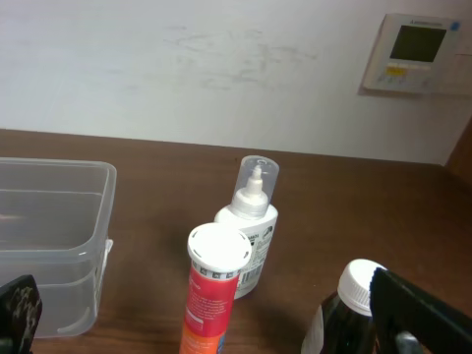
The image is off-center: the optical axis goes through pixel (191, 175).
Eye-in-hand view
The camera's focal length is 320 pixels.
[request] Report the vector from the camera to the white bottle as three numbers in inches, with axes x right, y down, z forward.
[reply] (1.9, 1.2, 10.3)
